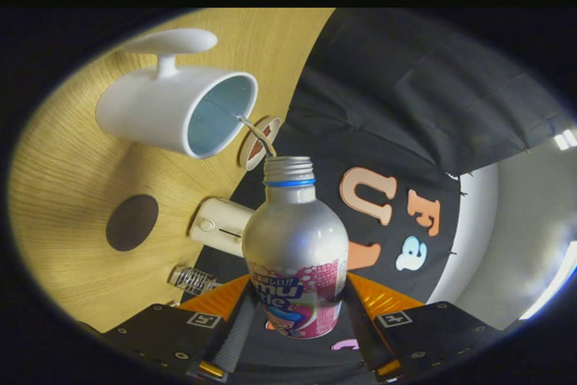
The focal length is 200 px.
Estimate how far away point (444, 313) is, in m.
0.064
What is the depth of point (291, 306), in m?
0.110
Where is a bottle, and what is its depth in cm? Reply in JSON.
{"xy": [296, 240], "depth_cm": 10.0}
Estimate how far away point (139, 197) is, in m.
0.187
